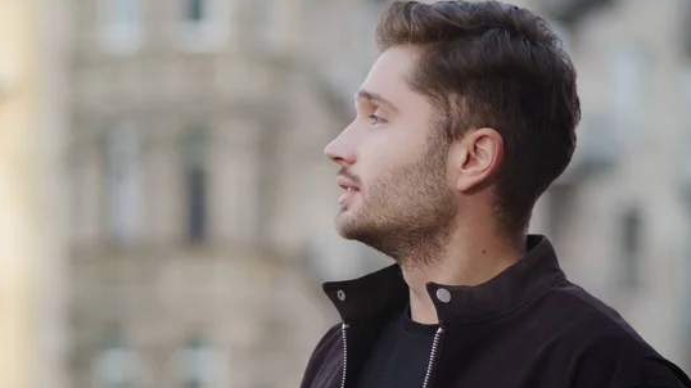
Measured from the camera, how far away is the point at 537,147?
2893 mm

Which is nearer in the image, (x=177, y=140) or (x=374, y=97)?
(x=374, y=97)

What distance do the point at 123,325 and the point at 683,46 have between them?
334 inches

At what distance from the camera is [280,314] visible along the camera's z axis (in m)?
19.4

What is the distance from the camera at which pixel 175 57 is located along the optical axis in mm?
19109

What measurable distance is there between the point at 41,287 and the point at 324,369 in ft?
55.0

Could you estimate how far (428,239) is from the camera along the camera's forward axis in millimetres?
2959

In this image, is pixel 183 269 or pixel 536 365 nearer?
pixel 536 365

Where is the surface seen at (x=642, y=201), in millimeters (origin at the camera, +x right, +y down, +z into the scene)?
(3704, 88, 23301)

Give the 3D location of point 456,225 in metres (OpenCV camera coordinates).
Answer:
(0.17, 0.05, 2.95)

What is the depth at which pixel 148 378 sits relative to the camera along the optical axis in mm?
19062

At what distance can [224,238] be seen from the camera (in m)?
19.2

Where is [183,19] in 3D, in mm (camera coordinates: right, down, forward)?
(-1656, -1774, 19076)

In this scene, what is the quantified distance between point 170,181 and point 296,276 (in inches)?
64.5

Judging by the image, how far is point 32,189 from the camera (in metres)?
19.5

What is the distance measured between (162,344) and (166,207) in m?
1.40

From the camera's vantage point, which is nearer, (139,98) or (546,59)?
(546,59)

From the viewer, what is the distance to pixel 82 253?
1948 centimetres

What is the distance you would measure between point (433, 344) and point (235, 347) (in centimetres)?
1641

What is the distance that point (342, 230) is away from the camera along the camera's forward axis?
9.91 feet

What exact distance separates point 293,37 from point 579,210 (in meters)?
4.75
